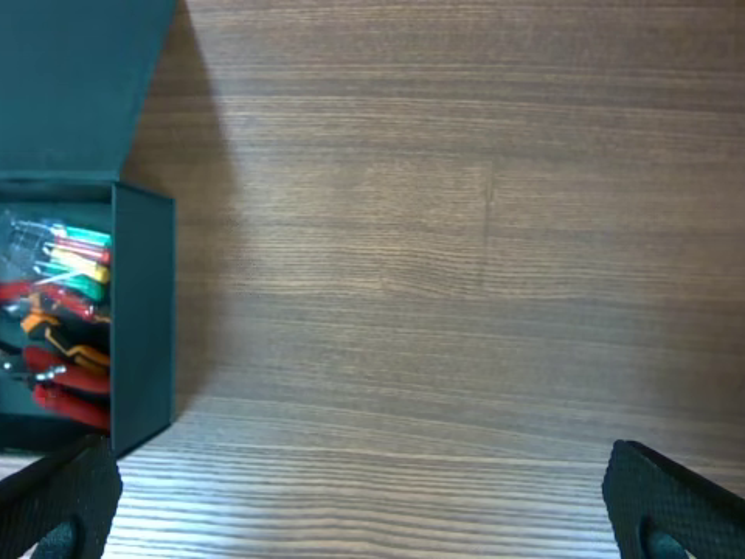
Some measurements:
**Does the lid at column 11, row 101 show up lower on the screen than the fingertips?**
No.

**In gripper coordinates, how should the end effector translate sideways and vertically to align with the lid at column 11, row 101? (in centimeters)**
Shift 24.7cm left and 3.9cm up.

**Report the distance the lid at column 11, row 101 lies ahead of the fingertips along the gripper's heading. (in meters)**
0.293m or so.

